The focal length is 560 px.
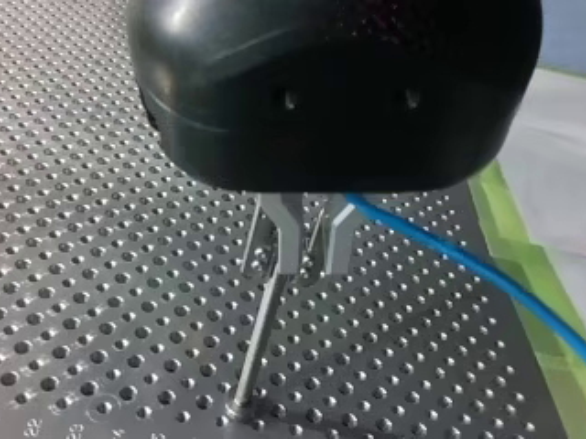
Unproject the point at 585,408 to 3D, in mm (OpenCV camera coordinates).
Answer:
(179, 117, 347)

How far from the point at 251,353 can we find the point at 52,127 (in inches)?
11.59

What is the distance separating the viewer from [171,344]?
31.6cm

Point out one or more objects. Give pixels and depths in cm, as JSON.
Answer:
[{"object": "upright post", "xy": [255, 344], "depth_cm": 25.9}]

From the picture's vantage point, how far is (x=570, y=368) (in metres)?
0.371

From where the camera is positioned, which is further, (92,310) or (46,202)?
(46,202)

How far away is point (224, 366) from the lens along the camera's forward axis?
31.3 cm

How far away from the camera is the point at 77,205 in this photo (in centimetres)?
38.8

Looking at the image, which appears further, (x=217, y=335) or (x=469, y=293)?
(x=469, y=293)

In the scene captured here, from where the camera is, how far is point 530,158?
60.2 centimetres

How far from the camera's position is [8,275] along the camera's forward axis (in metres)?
0.328

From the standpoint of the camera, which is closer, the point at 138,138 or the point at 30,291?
the point at 30,291

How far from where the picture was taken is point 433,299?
393 millimetres

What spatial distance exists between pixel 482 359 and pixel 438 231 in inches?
4.98

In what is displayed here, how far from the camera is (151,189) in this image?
41.8 centimetres

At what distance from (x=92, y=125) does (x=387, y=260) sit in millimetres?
268

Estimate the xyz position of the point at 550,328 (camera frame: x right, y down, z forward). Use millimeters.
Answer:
(180, 76, 396)

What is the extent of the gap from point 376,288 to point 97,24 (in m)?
0.443
